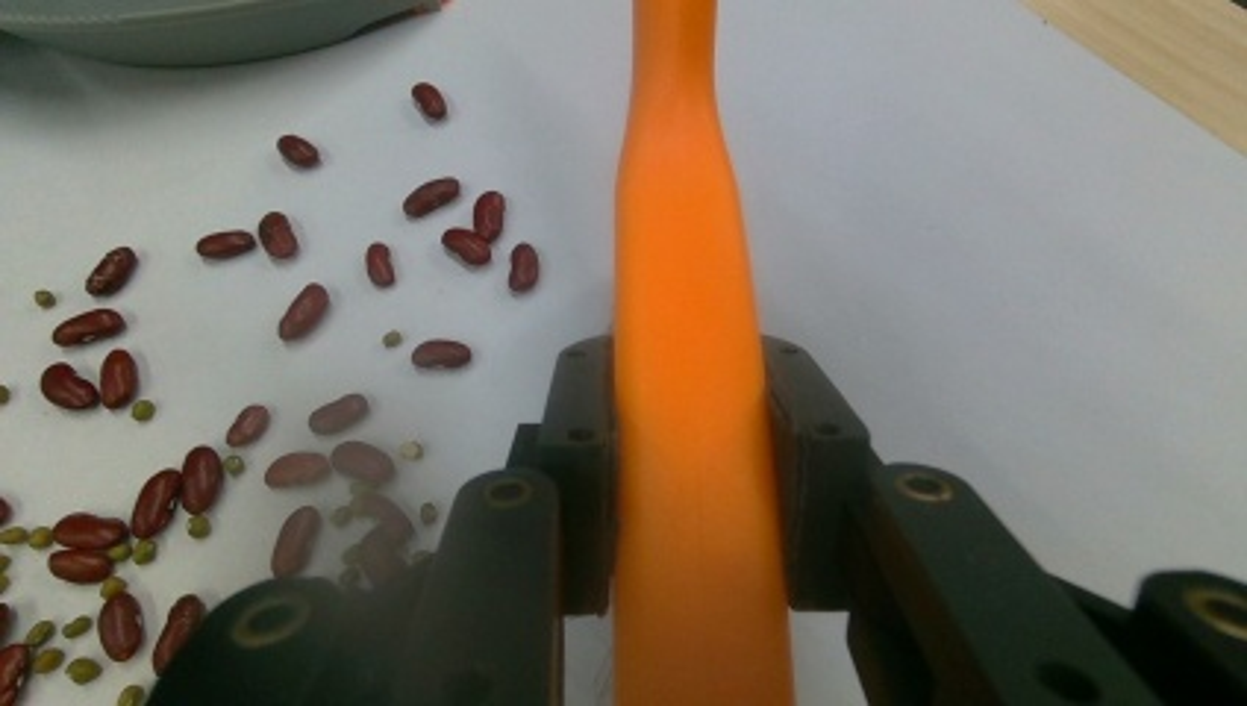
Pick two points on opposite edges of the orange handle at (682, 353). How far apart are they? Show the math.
True size ≈ 2.1 cm
Edges: (616, 353), (760, 353)
Size in pixels = 760 - 616 = 144 px
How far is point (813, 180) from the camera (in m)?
0.192
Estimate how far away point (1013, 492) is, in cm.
15.1
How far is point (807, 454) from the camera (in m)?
0.076
